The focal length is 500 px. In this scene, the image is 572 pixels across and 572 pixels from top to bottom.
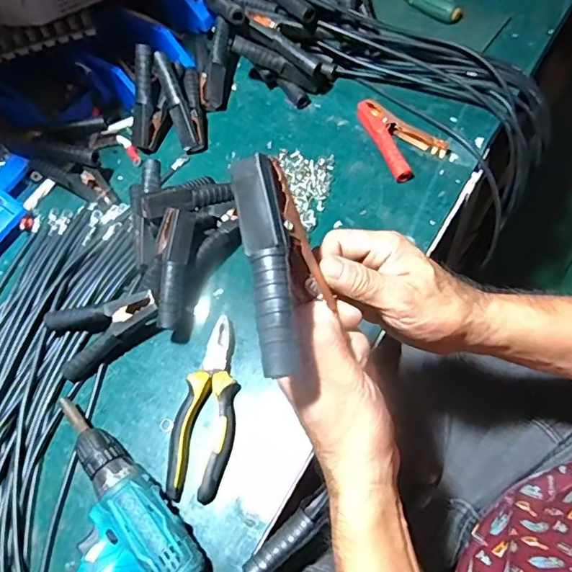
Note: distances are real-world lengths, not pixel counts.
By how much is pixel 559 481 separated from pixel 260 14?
0.684 m

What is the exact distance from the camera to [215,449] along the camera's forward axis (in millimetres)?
525

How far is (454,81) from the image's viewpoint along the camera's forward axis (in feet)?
2.358

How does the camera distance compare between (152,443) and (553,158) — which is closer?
(152,443)

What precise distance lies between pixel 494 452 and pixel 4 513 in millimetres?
512

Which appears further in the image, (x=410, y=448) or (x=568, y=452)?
(x=410, y=448)

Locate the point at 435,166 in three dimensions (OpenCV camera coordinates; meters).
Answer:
(0.203, -0.162, 0.676)

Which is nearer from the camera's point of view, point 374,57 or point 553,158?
point 374,57

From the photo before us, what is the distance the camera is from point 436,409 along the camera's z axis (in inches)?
43.32

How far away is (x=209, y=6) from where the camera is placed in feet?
2.536

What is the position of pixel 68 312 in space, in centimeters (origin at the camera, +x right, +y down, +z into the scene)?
(-25.6, 3.1, 58.7)

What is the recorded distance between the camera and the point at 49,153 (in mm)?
694

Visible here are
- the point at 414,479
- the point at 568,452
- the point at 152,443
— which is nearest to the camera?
the point at 568,452

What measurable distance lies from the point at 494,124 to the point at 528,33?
0.207m

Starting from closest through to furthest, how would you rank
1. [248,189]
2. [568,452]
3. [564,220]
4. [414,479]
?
[248,189] → [568,452] → [414,479] → [564,220]

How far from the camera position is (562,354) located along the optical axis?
0.363 metres

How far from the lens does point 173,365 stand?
593 mm

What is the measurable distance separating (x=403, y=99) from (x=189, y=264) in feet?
1.325

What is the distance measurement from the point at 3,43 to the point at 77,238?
309 millimetres

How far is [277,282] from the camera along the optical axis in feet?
0.978

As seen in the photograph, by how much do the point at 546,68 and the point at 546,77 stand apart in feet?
0.088

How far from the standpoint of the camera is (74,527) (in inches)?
20.34

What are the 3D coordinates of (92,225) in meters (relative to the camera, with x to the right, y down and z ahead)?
(-0.260, -0.081, 0.670)
